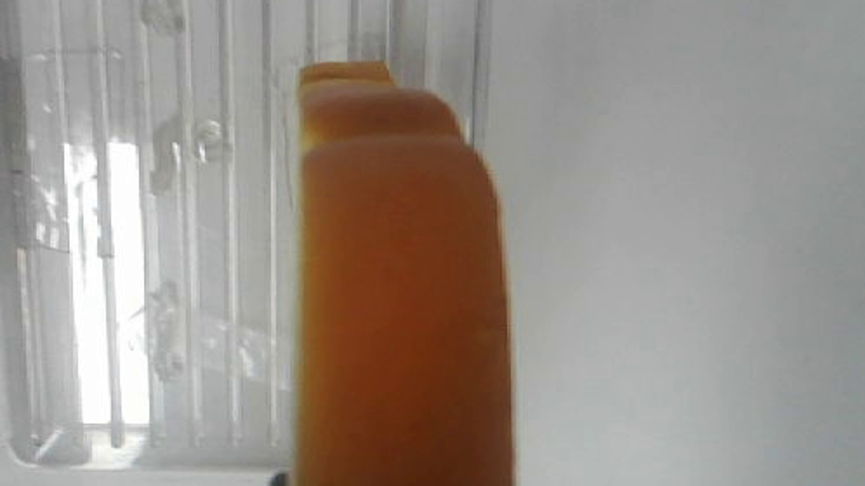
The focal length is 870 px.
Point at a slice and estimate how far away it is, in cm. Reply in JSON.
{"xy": [402, 479], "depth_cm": 7.2}
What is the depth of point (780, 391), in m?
0.252
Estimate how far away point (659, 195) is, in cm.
23.7
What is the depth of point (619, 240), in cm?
24.0
